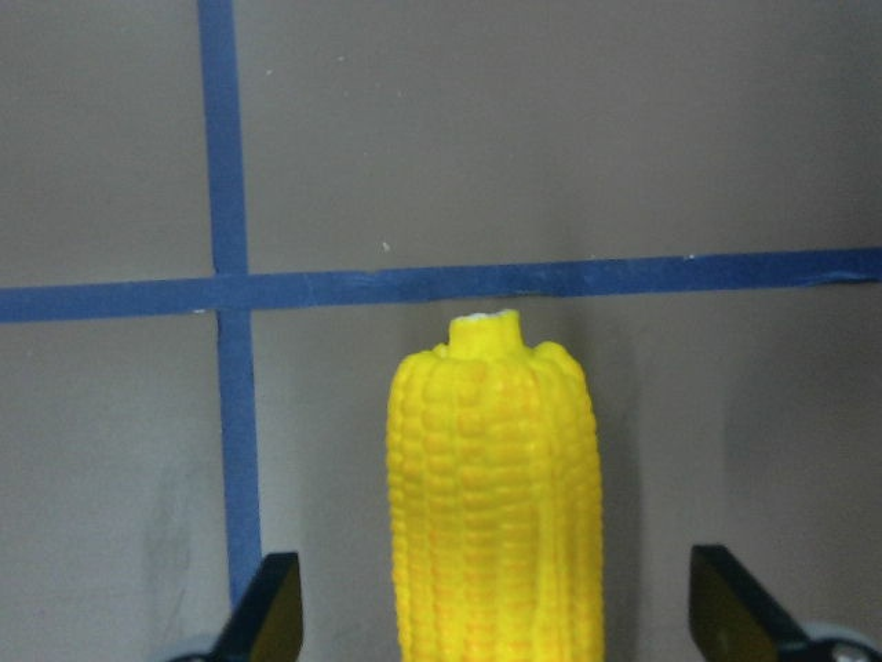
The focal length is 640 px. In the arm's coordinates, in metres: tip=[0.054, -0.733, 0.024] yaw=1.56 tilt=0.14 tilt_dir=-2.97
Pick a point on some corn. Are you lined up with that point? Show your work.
Corn: pixel (494, 462)
Where the gripper would land: (491, 563)
Gap right in the picture ~ 0.001 m
Gap up in the picture ~ 0.029 m
Picture right, in the arm's axes = (cos(yaw), sin(yaw)) = (cos(1.56), sin(1.56)) = (0.011, 1.000)
Picture up, in the arm's axes = (-sin(yaw), cos(yaw)) = (-1.000, 0.011)
Move = gap right * picture right + gap up * picture up = 0.001 * (0.011, 1.000) + 0.029 * (-1.000, 0.011) = (-0.029, 0.001) m
New position = tip + move = (0.054, -0.733) + (-0.029, 0.001) = (0.025, -0.732) m
Length of the move = sqrt((-0.029)**2 + 0.001**2) = 0.029 m
Lined up (within 0.02 m)? 0.029 >= 0.02, so no
